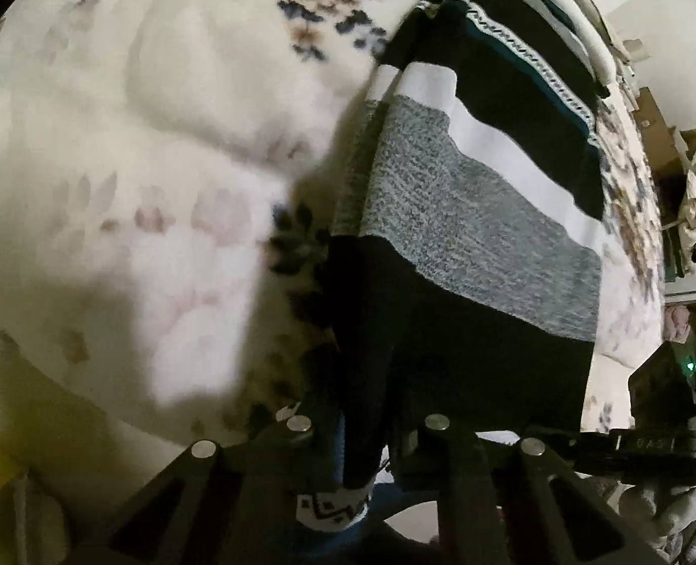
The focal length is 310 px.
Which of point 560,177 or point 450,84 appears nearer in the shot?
point 450,84

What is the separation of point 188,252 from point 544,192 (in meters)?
0.210

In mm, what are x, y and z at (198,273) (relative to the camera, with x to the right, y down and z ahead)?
(-63, -4, 119)

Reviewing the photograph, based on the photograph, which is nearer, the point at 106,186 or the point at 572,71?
the point at 106,186

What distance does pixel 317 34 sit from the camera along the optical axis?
0.412 feet

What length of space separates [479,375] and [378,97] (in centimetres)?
15.5

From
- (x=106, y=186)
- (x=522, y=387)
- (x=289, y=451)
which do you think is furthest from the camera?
(x=522, y=387)

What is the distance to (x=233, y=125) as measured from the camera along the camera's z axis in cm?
11.9

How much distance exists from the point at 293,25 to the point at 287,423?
18.0 centimetres

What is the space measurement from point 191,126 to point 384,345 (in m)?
0.124

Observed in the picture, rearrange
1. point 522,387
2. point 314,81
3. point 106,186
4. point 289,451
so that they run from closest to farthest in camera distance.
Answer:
point 289,451, point 106,186, point 314,81, point 522,387

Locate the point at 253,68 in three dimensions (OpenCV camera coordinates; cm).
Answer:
(-4.6, -10.0, 11.5)

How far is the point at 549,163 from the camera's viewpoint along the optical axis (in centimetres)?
16.9

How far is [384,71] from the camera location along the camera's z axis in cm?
13.4

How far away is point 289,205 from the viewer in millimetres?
135

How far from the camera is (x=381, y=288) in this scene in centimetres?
11.5

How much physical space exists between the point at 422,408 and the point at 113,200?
0.145 m

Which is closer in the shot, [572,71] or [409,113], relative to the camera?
[409,113]

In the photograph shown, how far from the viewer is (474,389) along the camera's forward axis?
15.3 centimetres

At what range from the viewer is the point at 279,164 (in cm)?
13.1

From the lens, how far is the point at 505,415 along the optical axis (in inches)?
6.40

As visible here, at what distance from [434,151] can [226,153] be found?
0.095 m

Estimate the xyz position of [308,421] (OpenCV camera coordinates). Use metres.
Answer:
(-0.011, 0.037, 0.076)
